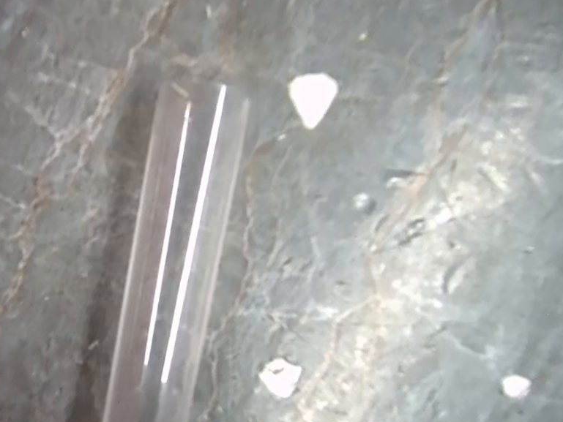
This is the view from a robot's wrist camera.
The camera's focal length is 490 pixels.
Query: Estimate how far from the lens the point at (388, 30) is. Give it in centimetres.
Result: 10.3 cm
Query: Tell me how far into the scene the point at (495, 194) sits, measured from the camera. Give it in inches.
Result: 4.3 in
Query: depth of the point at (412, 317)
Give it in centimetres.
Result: 10.4 cm
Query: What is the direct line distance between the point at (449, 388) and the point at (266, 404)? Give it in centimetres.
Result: 3.5 cm
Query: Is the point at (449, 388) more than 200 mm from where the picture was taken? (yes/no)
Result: no
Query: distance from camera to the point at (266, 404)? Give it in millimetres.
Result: 95 mm
